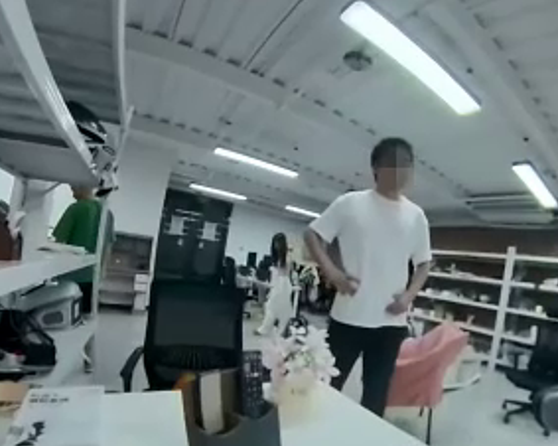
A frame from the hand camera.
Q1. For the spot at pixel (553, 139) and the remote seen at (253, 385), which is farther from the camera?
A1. The spot at pixel (553, 139).

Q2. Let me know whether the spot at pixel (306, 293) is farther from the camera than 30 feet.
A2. No.

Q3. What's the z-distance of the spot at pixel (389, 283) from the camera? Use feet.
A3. 4.3 feet.

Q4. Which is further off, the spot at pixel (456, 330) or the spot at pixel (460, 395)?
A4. The spot at pixel (460, 395).

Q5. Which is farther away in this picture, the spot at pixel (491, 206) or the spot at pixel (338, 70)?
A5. The spot at pixel (491, 206).

